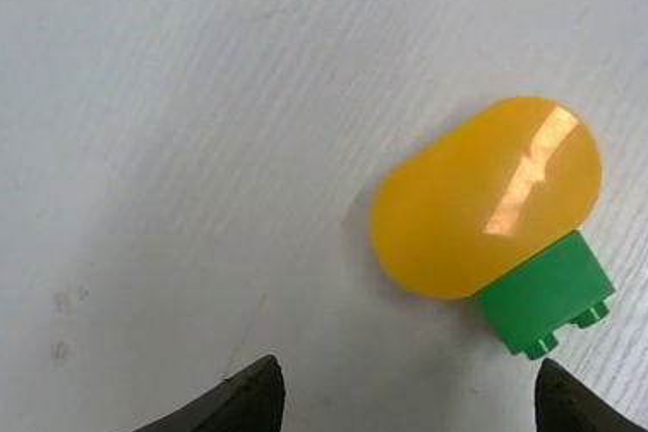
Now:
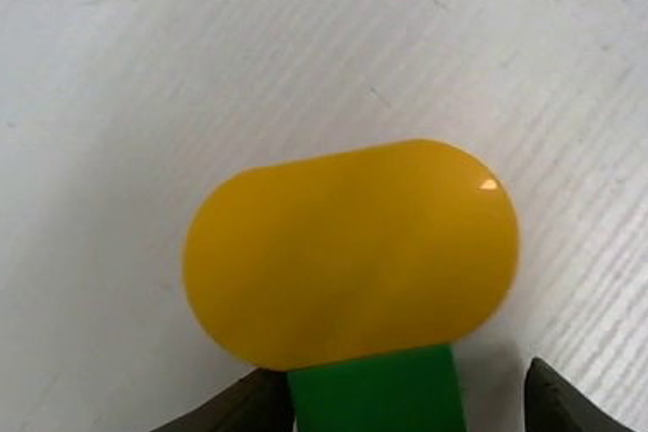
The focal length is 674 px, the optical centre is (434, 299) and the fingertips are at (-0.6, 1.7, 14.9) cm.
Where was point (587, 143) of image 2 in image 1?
out of view
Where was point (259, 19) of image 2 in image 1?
[389, 13]
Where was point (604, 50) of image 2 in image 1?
out of view
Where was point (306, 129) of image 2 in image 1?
[435, 87]
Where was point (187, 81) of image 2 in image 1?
[340, 66]
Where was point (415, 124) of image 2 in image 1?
[518, 72]
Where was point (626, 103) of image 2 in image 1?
out of view
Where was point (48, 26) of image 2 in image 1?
[233, 39]
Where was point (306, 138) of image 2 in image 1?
[436, 94]
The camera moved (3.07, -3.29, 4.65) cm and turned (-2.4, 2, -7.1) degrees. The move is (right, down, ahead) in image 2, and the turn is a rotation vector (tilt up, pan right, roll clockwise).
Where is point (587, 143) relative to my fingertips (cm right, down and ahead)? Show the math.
In image 1: out of view, so can't triangulate
Depth ≈ 15.3 cm
Right of the camera = (x - centre x) · depth / focal length = (587 - 434) · 15.3 / 674 = 3.5 cm
Down from the camera = (y - centre y) · depth / focal length = (143 - 299) · 15.3 / 674 = -3.5 cm
Offset = (right, down, depth) - fingertips = (3.5, -3.5, 15.3) - (-0.6, 1.7, 14.9) = (4.1, -5.2, 0.4) cm
Between the fingers? no
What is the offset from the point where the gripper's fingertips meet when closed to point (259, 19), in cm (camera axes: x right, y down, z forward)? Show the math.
In image 1: (389, 13)
Lens distortion: small
With the camera's turn undone = (389, 13) rotated by (2.4, -2, 7.1) degrees = (403, -26)
Shift in x = 403 - 259 = 144 px
Pixels from centre = 403 - 434 = -31 px
Depth = (focal length · move right - pixels from centre · move ahead) / shift = (674 · 3.07 - (-31) · 4.65) / 144 = (2069.18 - (-144.15)) / 144 = 2213.33 / 144 = 15.4 cm
Right of the camera = (x - centre x) · depth / focal length = (259 - 434) · 15.4 / 674 = -4.0 cm
Down from the camera = (y - centre y) · depth / focal length = (19 - 299) · 15.4 / 674 = -6.4 cm
Offset = (right, down, depth) - fingertips = (-4.0, -6.4, 15.4) - (-0.6, 1.7, 14.9) = (-3.4, -8.1, 0.5) cm
Between the fingers? no
